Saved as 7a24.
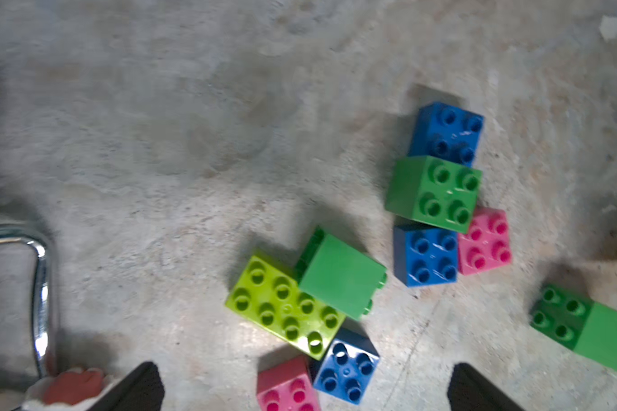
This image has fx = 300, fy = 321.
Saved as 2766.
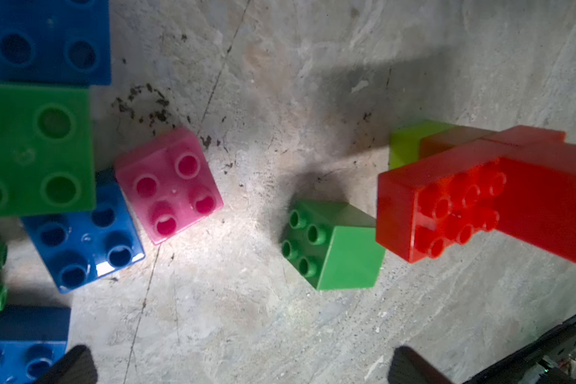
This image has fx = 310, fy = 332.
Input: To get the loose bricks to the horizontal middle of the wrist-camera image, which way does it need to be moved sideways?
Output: Right
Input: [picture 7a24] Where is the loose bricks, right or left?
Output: Right
